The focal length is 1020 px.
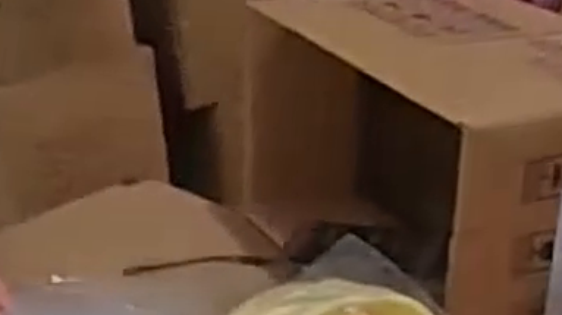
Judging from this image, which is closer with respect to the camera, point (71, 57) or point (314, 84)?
point (314, 84)

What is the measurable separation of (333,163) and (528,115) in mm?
356

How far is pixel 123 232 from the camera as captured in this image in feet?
3.682

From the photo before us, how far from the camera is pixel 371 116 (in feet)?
3.423

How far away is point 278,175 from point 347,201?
0.252 feet

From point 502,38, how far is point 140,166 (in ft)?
4.143

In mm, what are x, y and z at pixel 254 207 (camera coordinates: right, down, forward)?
(-27, 52, 1076)

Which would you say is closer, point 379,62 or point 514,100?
point 514,100

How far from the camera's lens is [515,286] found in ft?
2.520

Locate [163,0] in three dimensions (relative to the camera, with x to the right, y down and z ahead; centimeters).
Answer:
(-22.1, -29.9, 202.8)

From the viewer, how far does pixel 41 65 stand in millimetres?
2018

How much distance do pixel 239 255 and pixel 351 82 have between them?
0.687ft

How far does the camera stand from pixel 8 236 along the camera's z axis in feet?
3.854

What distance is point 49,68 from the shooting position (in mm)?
2021

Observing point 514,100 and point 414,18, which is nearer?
point 514,100

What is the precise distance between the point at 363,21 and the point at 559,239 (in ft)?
0.943

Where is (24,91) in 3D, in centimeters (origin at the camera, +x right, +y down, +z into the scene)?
(-48.4, -12.3, 202.7)

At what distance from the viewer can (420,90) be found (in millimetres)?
789

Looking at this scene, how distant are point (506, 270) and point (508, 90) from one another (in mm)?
139

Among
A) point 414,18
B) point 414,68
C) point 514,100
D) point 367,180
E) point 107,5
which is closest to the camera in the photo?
point 514,100

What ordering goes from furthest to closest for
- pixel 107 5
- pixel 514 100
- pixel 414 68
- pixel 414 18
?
1. pixel 107 5
2. pixel 414 18
3. pixel 414 68
4. pixel 514 100

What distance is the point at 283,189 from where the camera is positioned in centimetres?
106.5

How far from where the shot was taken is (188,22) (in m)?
2.042
